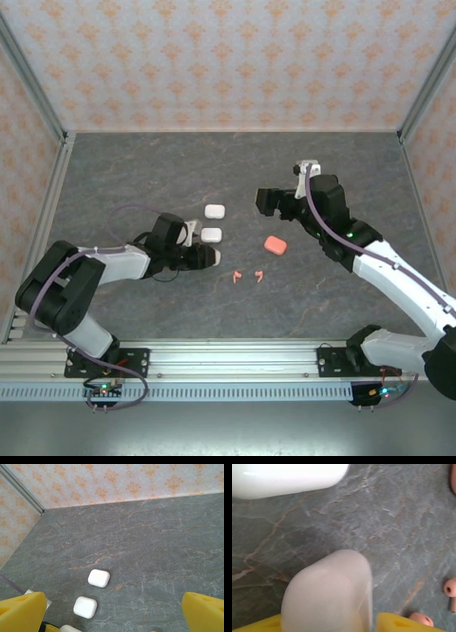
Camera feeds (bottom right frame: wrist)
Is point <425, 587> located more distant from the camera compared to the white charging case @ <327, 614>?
yes
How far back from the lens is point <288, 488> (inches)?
3.2 in
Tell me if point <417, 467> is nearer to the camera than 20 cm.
yes
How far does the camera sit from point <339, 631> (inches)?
2.3 in
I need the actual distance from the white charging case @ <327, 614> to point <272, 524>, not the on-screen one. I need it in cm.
5.0 cm
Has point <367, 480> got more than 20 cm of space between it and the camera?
no
